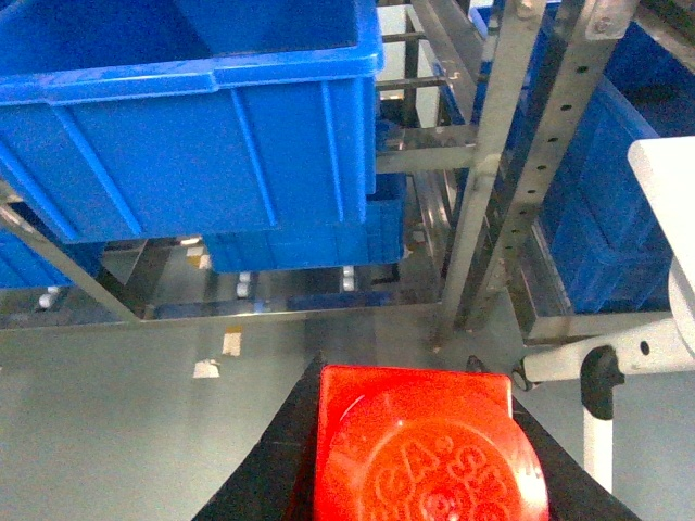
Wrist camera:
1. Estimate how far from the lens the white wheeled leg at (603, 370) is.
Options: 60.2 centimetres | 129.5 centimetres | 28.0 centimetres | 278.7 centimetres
60.2 centimetres
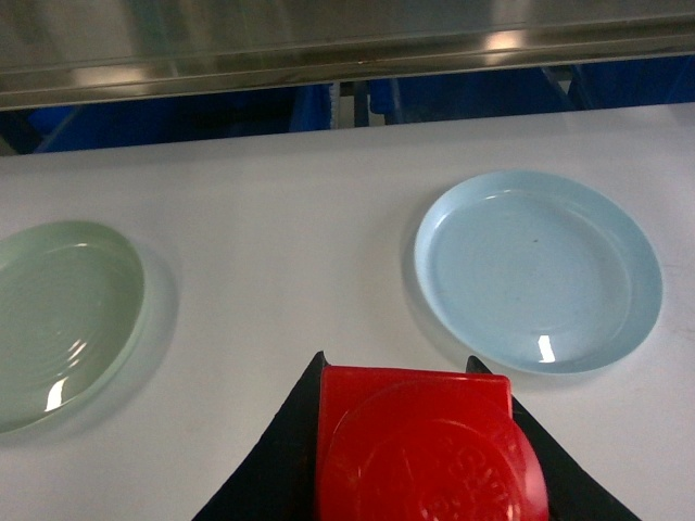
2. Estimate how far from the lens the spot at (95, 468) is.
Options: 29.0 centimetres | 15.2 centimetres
29.0 centimetres
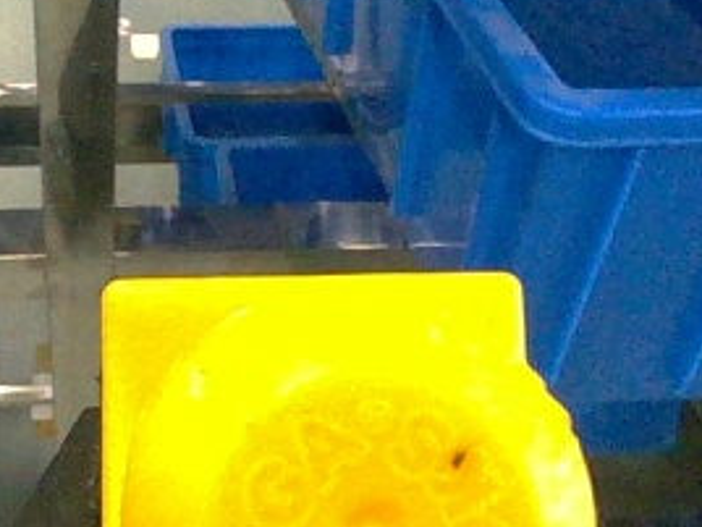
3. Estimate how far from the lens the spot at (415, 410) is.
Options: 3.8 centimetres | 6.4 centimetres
6.4 centimetres
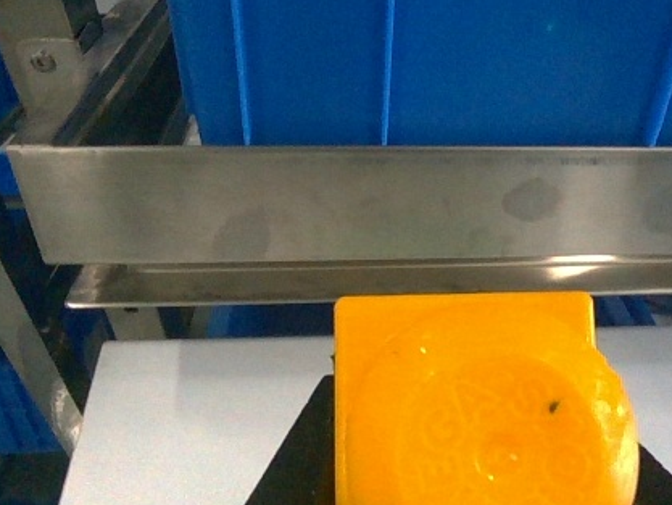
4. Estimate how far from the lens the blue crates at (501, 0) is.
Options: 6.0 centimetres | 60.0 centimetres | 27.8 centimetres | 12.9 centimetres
27.8 centimetres
